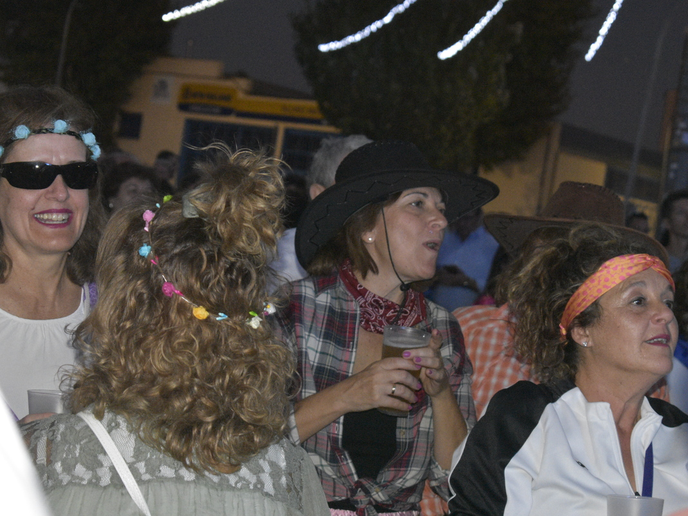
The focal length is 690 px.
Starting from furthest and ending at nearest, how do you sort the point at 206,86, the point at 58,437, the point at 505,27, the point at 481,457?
1. the point at 206,86
2. the point at 505,27
3. the point at 481,457
4. the point at 58,437

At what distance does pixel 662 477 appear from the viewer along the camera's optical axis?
8.84 ft

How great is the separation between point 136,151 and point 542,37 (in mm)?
17743

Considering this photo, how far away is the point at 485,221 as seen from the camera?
410 centimetres

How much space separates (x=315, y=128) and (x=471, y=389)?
951 inches

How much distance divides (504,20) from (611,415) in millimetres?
20900

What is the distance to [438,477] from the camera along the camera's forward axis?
2.97 m

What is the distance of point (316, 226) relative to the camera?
10.9 feet

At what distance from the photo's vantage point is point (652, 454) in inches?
108

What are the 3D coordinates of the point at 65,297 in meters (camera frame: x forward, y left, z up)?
(3.05, 1.22, -0.17)

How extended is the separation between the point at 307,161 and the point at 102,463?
25954 millimetres

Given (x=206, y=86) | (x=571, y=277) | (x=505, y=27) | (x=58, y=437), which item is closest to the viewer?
(x=58, y=437)

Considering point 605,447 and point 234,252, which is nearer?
point 234,252

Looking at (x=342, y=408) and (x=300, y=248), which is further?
(x=300, y=248)

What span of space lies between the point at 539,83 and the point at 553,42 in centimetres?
166

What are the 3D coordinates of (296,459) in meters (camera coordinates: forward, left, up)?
(2.05, 0.14, -0.60)

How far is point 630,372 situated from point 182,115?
28736mm

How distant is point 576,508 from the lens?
251 cm

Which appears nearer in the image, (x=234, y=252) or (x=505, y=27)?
(x=234, y=252)

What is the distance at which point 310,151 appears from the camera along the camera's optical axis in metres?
27.1

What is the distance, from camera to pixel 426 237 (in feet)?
10.7

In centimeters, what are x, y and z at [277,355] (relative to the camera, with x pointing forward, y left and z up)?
(199, 19, -28)

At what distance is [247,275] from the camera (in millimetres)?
1922
